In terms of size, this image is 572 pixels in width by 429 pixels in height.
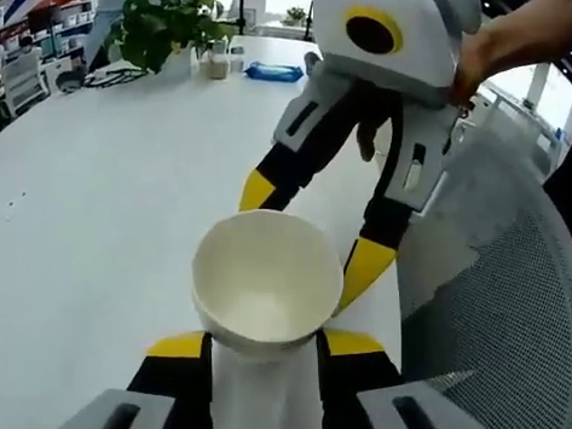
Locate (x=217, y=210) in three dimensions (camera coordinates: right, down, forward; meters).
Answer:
(-0.085, -0.005, 0.310)

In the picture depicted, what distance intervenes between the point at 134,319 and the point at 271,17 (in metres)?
5.25

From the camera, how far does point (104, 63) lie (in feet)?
3.18

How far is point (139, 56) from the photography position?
1.790 ft

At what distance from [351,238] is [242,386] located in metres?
0.21

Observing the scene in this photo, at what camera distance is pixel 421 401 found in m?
0.05

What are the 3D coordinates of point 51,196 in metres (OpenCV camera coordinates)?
(-0.376, -0.030, 0.282)

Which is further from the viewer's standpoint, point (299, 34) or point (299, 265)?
point (299, 34)

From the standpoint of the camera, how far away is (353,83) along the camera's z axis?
14.3 centimetres

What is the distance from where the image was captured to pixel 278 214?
0.15 metres

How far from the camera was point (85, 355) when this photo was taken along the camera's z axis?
6.18 inches

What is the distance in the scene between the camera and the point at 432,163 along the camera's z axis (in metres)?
0.12

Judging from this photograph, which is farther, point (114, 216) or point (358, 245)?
point (114, 216)

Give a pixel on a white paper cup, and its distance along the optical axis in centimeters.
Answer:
(267,285), 15.2 centimeters

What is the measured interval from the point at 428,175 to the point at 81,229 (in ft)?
1.21

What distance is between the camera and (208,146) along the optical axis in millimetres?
408

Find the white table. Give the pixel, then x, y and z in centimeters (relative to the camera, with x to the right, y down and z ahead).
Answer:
(74, 226), at (-28.0, 1.7, 25.5)

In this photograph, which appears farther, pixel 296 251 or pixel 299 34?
pixel 299 34

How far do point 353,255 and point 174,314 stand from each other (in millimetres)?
175
